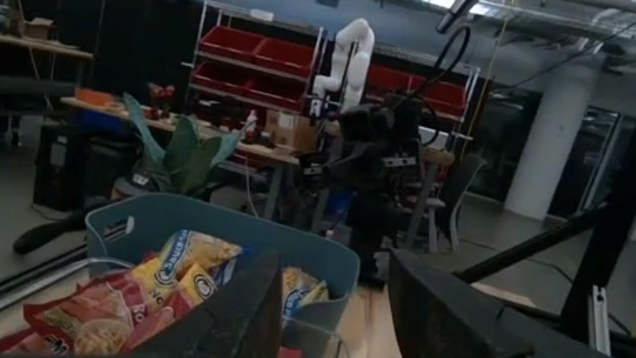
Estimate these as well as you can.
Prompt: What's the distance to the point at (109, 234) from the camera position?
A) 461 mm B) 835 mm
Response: A

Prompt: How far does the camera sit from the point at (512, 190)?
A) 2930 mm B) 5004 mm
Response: B

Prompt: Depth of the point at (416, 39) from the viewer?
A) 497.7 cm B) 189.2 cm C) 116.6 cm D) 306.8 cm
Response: A

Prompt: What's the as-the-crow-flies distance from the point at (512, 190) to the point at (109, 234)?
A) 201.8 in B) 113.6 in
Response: A

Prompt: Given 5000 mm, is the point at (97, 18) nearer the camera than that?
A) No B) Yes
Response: B

